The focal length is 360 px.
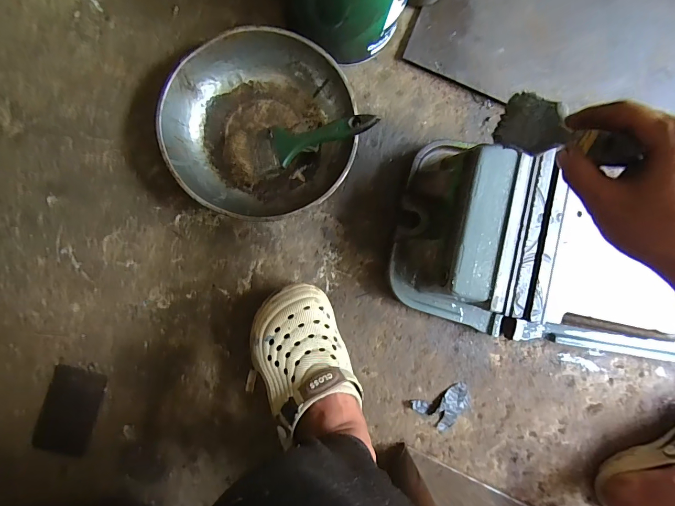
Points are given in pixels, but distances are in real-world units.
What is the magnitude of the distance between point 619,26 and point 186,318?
0.814 m

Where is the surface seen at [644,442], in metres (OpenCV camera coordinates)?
(0.481, 0.297, 0.564)

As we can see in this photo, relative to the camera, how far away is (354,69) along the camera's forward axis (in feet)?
1.749

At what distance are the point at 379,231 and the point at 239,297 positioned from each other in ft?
0.740

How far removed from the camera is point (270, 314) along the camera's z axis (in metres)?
0.456

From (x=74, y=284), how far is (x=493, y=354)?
2.011 ft

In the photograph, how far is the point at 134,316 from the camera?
50.7 centimetres

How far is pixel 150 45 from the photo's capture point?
506 millimetres

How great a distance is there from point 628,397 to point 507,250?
38.7cm

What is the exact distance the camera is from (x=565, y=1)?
0.566 m

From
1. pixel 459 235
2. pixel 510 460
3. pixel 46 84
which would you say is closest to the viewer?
pixel 459 235

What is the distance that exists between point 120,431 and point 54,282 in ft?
0.756

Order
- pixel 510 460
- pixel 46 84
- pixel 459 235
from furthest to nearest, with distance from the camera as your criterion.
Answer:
pixel 510 460
pixel 46 84
pixel 459 235

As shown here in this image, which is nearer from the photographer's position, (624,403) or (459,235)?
(459,235)

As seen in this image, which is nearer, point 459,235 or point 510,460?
point 459,235

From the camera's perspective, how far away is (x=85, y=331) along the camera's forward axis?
19.83 inches

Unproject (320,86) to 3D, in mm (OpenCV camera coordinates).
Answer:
(-23, -237, 511)

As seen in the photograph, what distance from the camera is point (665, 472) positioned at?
0.501 meters

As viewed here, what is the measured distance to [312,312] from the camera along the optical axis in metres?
0.463

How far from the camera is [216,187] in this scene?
492 millimetres

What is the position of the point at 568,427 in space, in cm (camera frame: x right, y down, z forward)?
(35.7, 26.9, 55.6)

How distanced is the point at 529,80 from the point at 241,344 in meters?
0.591
